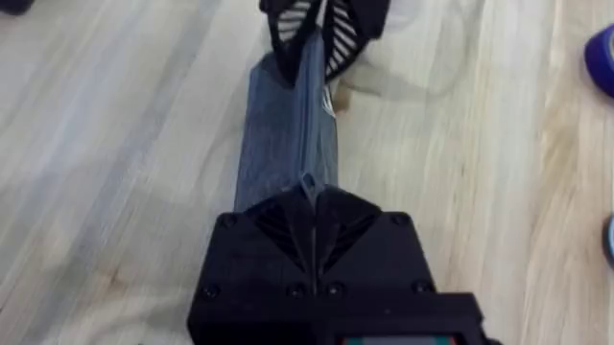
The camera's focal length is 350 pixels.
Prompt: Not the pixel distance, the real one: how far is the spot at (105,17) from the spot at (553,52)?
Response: roughly 49.0cm

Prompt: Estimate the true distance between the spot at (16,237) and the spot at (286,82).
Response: roughly 23.8cm

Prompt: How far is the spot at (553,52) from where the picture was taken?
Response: roughly 41.8cm

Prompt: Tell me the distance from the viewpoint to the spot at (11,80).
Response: roughly 29.7cm

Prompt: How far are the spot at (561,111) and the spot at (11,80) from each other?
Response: roughly 54.7cm

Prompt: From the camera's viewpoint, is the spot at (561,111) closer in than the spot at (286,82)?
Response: no

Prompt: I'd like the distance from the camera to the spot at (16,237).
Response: roughly 26.8cm

